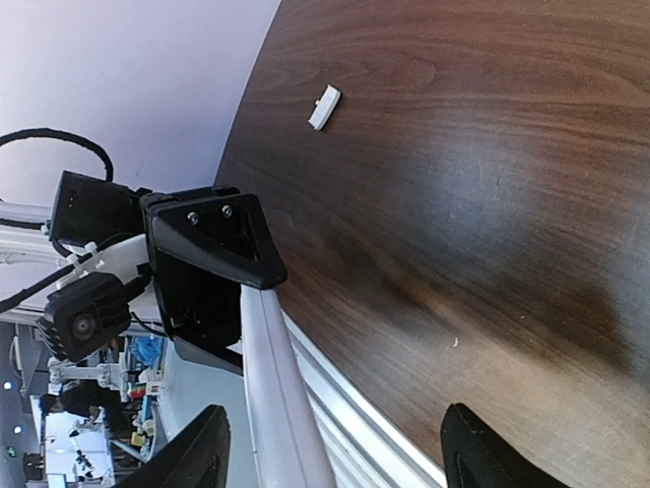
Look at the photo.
Query: farther from camera: the surface at [490, 57] than the surface at [547, 302]?
Result: yes
Query: What's the z-distance of the surface at [164, 98] from the camera? Answer in centimetres. A rough figure will do. Number only.
Result: 55
Query: farther from camera: the surface at [499, 128] or the surface at [300, 55]?
Result: surface at [300, 55]
Query: How far does the surface at [243, 234] lie from the point of view of this shot? Answer in centimetres. A rough figure will do. Number only.
Result: 19
Query: Distance of the surface at [490, 57] relative to the surface at [243, 234]? Answer in centimetres. A rough figure will do. Number only.
Result: 22
Query: Tell me how far into the scene the surface at [390, 75] sits, measured from the camera. Answer in centimetres. A rough figure will do. Number only.
Result: 30
